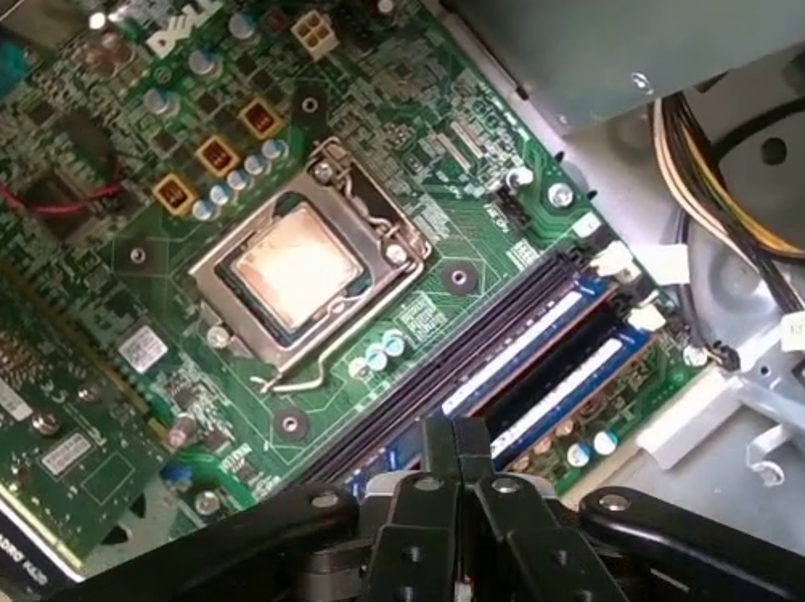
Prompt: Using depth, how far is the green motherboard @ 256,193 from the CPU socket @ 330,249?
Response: Roughly 3.0 centimeters.

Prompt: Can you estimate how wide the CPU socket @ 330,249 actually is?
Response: Roughly 6.7 centimeters.

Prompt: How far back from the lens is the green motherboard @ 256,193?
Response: Roughly 20.4 centimeters.

